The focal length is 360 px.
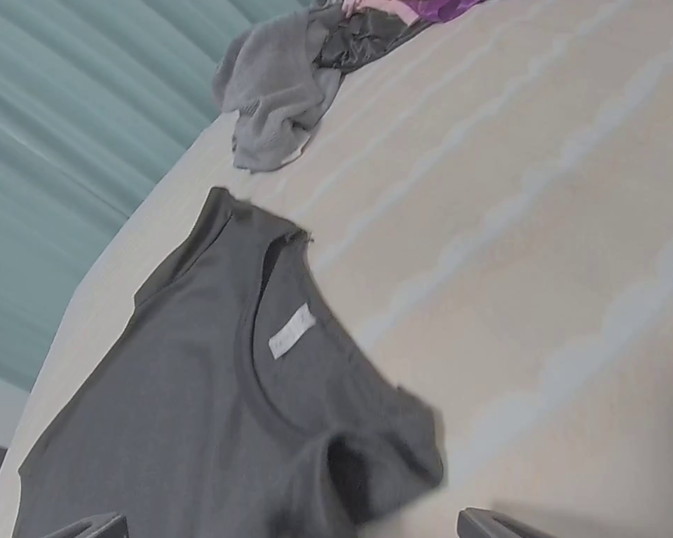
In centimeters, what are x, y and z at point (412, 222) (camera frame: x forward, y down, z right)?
(20.5, -2.6, 4.2)

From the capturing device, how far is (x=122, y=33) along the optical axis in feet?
3.879

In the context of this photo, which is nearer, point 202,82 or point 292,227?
point 292,227

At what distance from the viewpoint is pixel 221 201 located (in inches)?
14.95

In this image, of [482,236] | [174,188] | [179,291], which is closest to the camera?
[482,236]

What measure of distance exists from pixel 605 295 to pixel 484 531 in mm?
91

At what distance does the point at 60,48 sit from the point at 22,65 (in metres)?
0.185

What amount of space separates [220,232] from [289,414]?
0.252m

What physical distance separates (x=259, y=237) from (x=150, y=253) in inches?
15.52

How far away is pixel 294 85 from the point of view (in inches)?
16.37

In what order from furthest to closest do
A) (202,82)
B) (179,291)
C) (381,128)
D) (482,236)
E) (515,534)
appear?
(202,82), (179,291), (381,128), (482,236), (515,534)

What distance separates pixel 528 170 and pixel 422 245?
0.215 feet

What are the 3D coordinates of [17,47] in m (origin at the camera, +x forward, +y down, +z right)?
(1.041, -0.972, -1.219)

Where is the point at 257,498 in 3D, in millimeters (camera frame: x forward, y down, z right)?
(141, 104, -34)

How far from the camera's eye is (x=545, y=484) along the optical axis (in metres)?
0.090

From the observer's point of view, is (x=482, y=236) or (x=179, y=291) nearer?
(x=482, y=236)

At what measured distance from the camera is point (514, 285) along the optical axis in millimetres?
142

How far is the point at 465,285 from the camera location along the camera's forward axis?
0.157 metres

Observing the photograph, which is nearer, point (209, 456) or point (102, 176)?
point (209, 456)

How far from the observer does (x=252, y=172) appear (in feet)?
1.482

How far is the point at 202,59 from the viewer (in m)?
1.340

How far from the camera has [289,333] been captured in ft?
0.680

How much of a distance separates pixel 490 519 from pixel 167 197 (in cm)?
93.2
